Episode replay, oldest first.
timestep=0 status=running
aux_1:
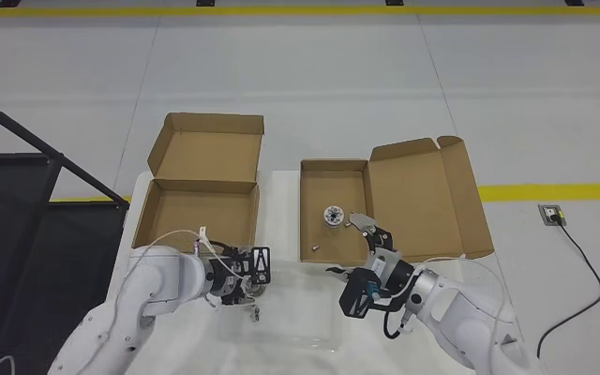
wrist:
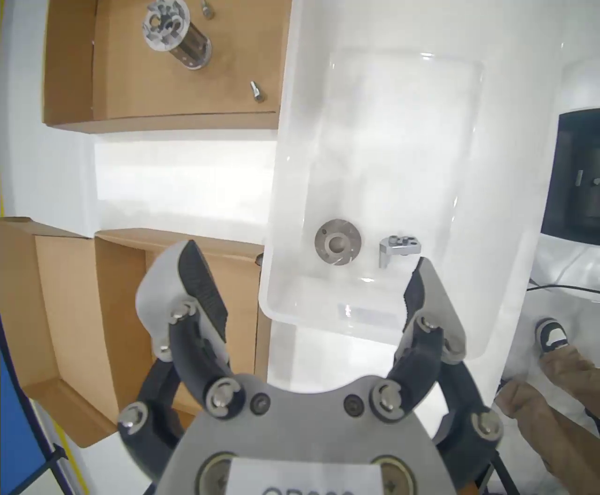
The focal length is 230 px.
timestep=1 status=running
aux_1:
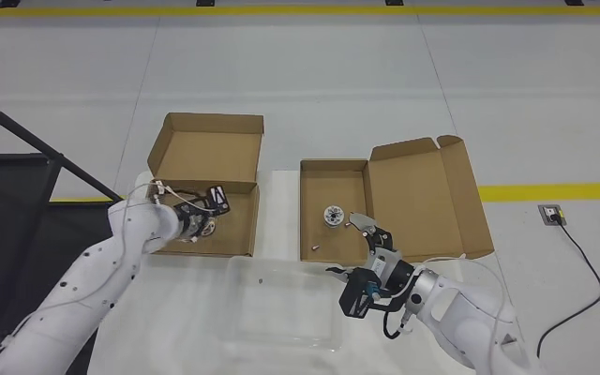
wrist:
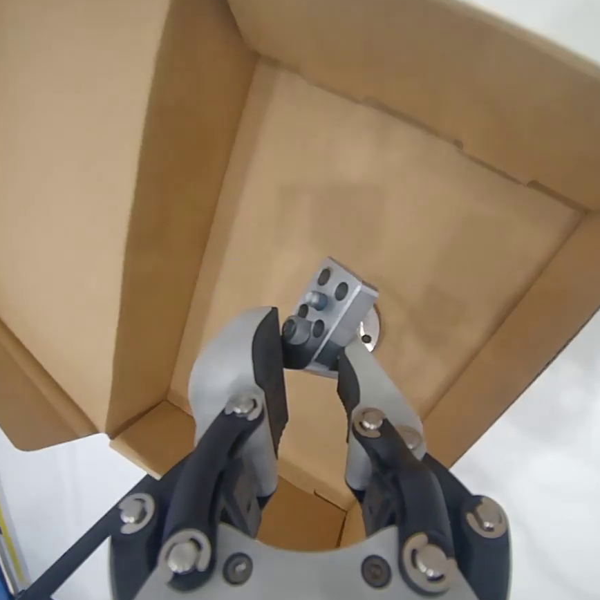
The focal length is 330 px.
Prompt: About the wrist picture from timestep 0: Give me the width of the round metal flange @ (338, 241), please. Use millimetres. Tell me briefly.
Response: 54 mm wide.

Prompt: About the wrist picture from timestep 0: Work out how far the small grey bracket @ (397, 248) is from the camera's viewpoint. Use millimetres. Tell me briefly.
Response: I'd estimate 238 mm.

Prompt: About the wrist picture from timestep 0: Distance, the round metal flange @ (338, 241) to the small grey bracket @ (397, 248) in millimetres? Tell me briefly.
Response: approx 65 mm

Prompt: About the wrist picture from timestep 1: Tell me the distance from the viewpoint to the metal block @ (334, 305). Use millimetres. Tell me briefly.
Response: Depth: 123 mm.

